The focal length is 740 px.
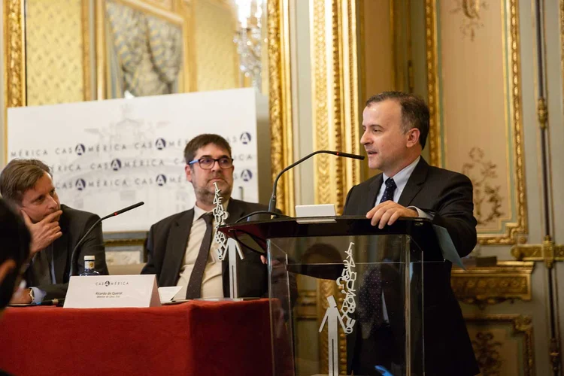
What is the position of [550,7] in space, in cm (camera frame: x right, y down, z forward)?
(157, -106, 433)

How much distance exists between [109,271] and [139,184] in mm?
668

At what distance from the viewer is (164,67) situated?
6422 millimetres

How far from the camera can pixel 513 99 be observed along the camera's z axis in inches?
173

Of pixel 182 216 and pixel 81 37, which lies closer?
pixel 182 216

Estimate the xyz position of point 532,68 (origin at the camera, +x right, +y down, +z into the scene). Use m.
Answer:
(1.48, -0.71, 4.36)

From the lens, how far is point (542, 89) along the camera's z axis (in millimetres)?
4320

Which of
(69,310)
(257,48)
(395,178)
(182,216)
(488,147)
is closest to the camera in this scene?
(69,310)

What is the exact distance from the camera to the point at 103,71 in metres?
6.21

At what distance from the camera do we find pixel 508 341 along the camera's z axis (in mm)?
4293

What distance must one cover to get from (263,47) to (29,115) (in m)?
1.65

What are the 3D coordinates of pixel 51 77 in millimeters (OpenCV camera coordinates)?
(-1819, -875, 5844)

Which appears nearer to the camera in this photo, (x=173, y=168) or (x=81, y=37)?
(x=173, y=168)

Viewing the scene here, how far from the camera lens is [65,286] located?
2.95 m

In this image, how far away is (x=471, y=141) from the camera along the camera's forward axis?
450 cm

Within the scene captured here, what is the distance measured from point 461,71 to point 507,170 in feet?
2.20

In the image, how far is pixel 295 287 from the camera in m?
2.05

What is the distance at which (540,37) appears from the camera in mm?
4336

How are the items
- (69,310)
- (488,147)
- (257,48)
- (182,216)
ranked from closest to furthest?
(69,310) < (182,216) < (488,147) < (257,48)

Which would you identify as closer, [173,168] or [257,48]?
[173,168]

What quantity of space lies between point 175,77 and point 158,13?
587 millimetres

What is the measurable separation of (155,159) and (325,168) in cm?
123

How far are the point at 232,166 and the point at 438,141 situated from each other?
1.49m
